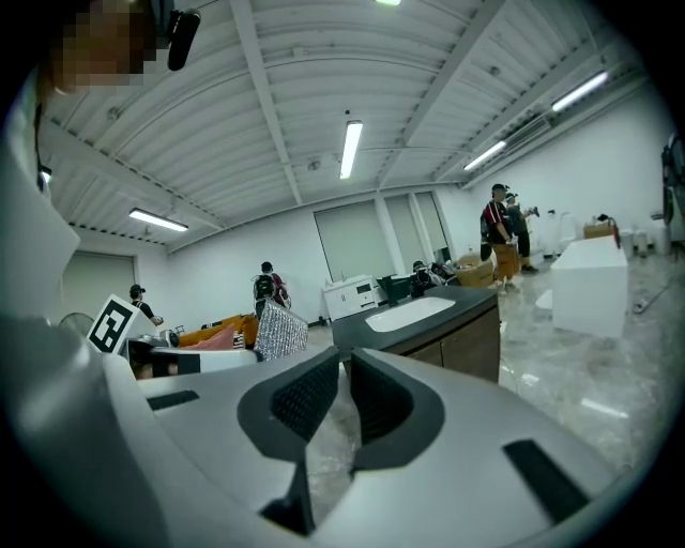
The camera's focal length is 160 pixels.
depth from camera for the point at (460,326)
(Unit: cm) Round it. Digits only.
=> 57
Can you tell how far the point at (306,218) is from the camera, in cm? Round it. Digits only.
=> 360
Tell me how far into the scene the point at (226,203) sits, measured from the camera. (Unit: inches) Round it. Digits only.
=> 103
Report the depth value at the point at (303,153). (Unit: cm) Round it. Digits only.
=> 206
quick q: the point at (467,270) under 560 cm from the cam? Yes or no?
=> Yes.
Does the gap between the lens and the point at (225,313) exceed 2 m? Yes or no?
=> Yes.
